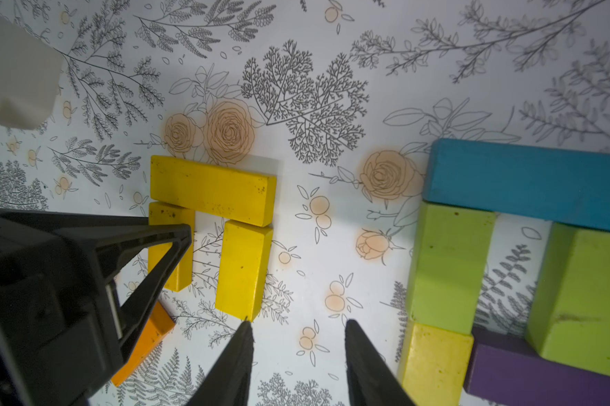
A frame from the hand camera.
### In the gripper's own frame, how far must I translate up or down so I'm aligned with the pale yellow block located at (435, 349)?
Down by 33 mm

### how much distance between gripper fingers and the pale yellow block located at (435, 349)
Approx. 83 mm

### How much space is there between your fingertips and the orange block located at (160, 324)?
Approx. 149 mm

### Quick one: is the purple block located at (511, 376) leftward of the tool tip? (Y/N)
N

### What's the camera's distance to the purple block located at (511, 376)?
Approx. 114 mm

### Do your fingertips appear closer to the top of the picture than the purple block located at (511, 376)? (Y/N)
Y

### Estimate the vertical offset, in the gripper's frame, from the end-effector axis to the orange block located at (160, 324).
Down by 79 mm

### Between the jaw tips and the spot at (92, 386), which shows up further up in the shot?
The jaw tips

